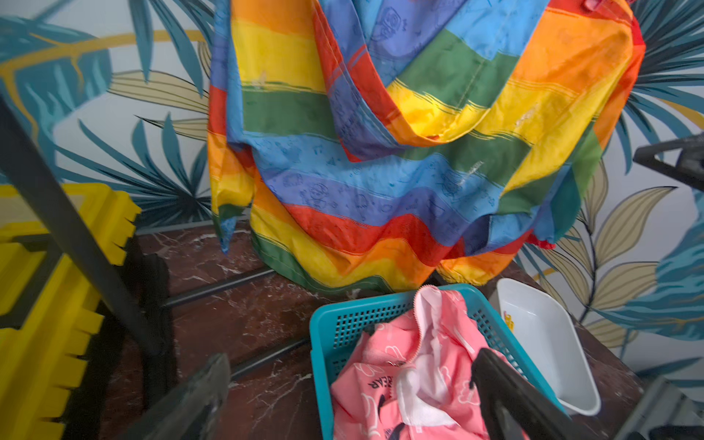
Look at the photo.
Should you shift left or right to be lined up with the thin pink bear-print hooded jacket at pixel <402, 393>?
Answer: That's right.
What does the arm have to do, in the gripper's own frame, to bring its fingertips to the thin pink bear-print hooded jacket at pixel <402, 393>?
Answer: Using the gripper's own axes, the move from the fingertips to the thin pink bear-print hooded jacket at pixel <402, 393> is 5.6 cm right, 19.7 cm down and 10.0 cm forward.
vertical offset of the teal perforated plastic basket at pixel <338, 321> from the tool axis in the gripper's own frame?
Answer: The TCP, moving up or down in gripper coordinates to center on the teal perforated plastic basket at pixel <338, 321>, needs to go 24.1 cm down.
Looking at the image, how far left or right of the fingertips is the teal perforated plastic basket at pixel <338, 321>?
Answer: 2.1 cm left to line up with the teal perforated plastic basket at pixel <338, 321>.
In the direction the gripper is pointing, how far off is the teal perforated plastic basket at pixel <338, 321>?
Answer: 23.3 cm forward.
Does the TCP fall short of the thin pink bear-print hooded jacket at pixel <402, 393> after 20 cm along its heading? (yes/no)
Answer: No.
